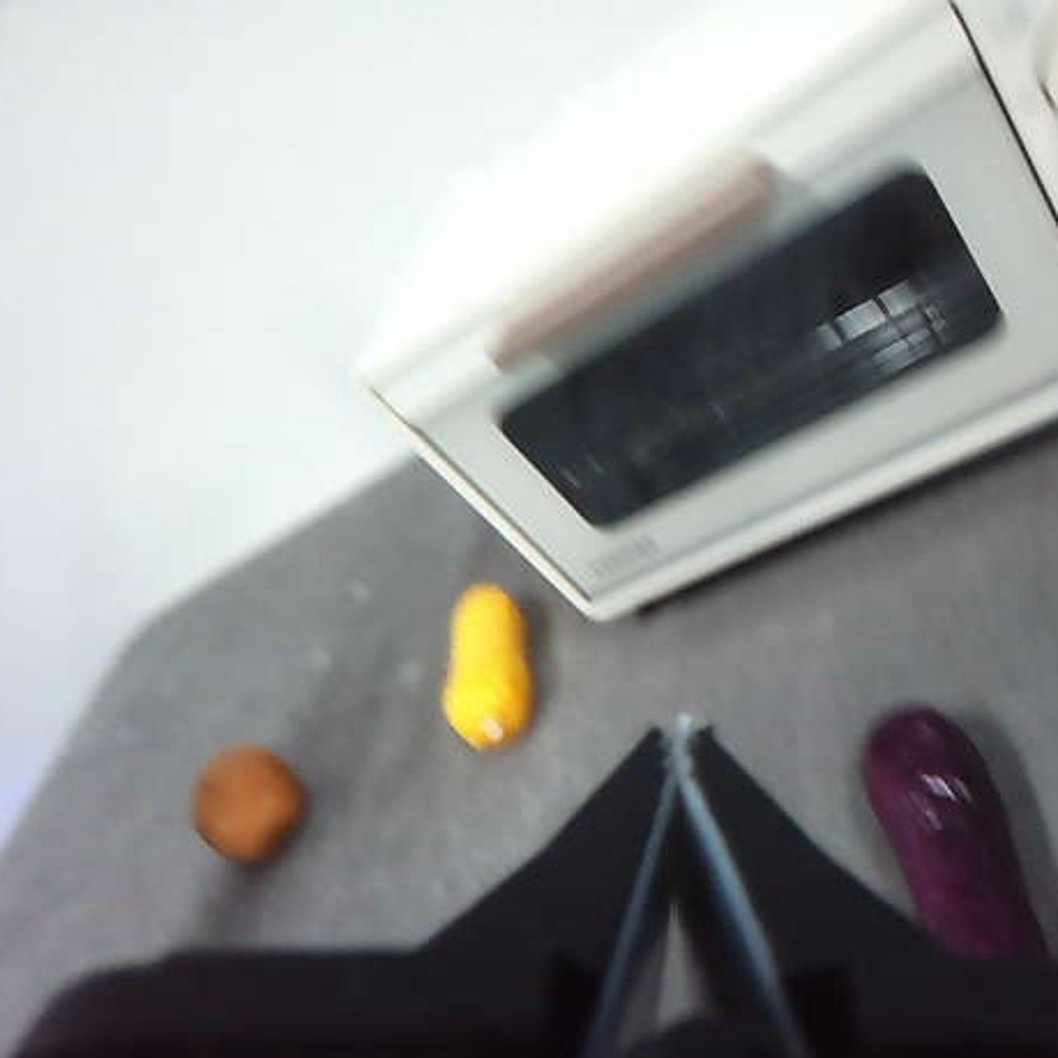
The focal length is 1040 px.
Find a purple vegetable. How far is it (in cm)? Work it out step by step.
Pixel: (950, 833)
Endpoints: (899, 863), (1009, 816)
Apparent size = sqrt((1009 - 899)^2 + (863 - 816)^2) = 120 px
Physical size: about 4.0 cm
Depth = focal length * physical size / apparent size = 1040 * 4.0 / 120 = 34.7 cm
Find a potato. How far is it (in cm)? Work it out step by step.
Pixel: (250, 803)
Endpoints: (208, 765), (286, 843)
Apparent size = sqrt((286 - 208)^2 + (843 - 765)^2) = 110 px
Physical size: about 6.9 cm
Depth = focal length * physical size / apparent size = 1040 * 6.9 / 110 = 65.2 cm
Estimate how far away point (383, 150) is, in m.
0.823
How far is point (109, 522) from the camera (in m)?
1.065
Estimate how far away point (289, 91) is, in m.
0.795
